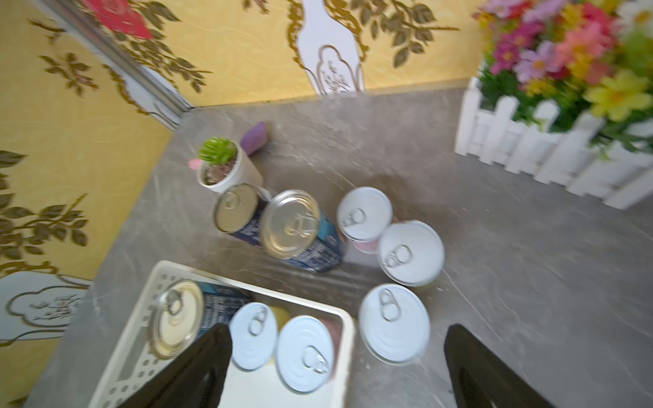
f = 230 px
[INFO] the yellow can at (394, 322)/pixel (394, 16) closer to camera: The yellow can at (394, 322)
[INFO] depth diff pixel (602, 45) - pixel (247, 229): -15cm
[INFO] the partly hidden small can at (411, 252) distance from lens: 28cm
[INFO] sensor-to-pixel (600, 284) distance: 26cm
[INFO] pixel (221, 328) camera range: 9cm
